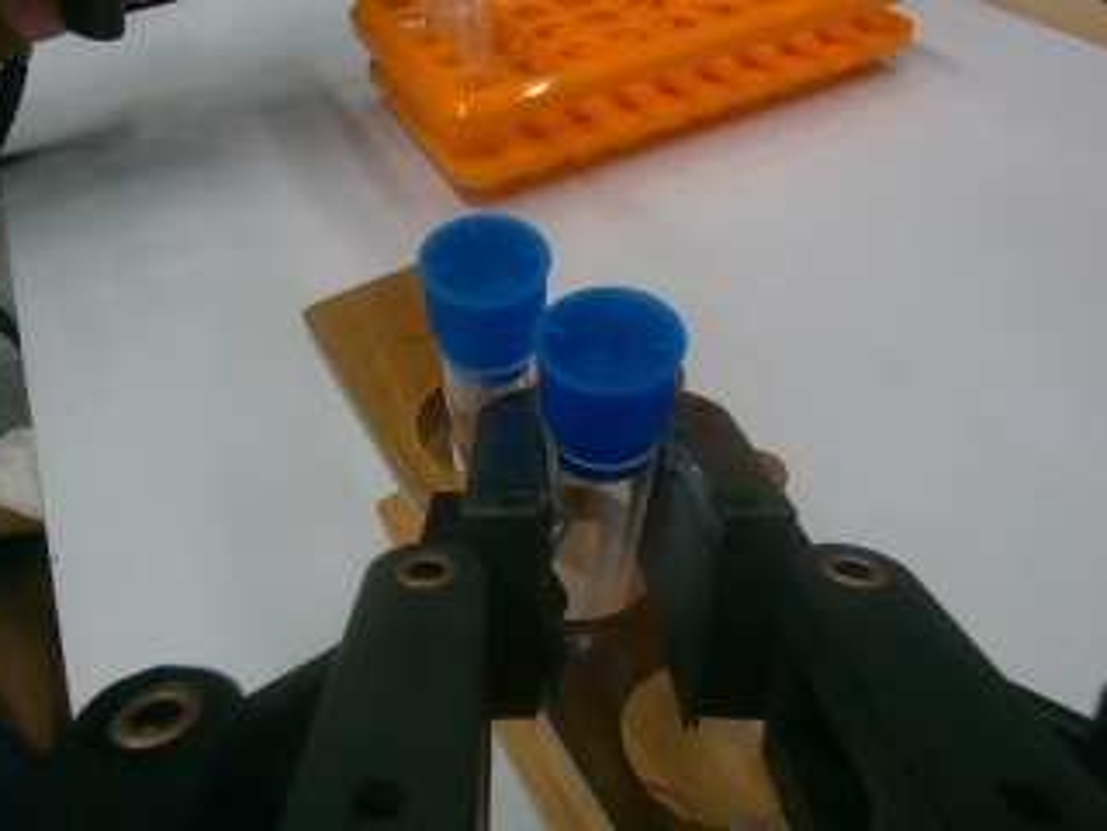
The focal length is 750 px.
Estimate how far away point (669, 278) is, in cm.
27.9
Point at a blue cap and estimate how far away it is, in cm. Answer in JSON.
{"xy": [610, 334], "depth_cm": 7.4}
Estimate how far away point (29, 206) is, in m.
0.344
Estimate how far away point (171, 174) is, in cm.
35.2
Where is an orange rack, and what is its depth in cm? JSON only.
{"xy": [600, 74], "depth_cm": 29.1}
